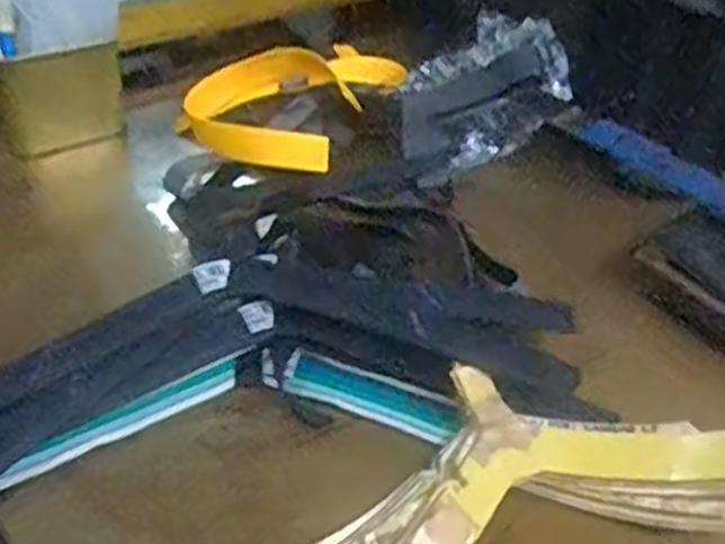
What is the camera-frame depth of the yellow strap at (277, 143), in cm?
71.8
